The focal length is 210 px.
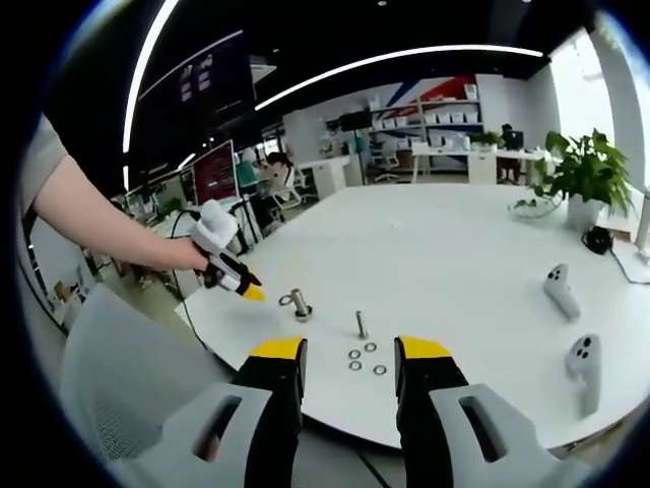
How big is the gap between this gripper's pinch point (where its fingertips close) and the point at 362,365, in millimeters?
200

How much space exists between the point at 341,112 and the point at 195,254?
6157mm

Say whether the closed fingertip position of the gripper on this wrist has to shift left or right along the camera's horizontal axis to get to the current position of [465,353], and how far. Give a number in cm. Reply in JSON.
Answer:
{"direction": "right", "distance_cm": 17.2}

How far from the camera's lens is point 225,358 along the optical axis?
32.4 cm

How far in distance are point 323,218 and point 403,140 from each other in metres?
4.913

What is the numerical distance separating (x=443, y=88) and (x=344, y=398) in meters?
5.835

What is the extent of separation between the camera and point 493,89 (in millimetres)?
3000

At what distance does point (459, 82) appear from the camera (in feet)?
11.351

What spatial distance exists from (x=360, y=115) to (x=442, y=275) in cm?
397.6

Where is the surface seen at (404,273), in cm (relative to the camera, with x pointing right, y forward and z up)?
(13.9, 46.0, -6.7)

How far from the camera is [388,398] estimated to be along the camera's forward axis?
225 mm

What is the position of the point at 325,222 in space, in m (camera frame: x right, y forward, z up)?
(-0.065, 0.859, 0.086)

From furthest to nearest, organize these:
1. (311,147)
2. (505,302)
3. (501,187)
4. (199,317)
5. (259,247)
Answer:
(311,147) → (501,187) → (259,247) → (199,317) → (505,302)

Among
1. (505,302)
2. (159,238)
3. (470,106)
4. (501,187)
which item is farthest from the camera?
(470,106)

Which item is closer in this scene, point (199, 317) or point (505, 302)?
point (505, 302)

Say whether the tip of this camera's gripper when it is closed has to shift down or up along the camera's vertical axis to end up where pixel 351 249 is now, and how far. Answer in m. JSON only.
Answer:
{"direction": "up", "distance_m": 0.039}

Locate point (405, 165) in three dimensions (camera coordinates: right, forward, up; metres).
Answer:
(1.531, 4.764, 1.881)

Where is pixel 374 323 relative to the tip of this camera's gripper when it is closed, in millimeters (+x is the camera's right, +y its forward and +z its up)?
(45, 226, -84)

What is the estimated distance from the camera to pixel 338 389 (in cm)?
25.1

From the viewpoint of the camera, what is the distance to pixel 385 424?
0.191m

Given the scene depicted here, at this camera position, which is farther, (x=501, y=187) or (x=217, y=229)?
(x=501, y=187)

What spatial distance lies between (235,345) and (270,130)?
22.225 ft

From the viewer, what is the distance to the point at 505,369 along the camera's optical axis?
19.8 centimetres

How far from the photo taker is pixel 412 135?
4.638 m

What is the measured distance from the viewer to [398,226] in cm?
68.8

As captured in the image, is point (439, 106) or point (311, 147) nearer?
point (439, 106)

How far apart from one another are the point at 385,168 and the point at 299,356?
478.5cm
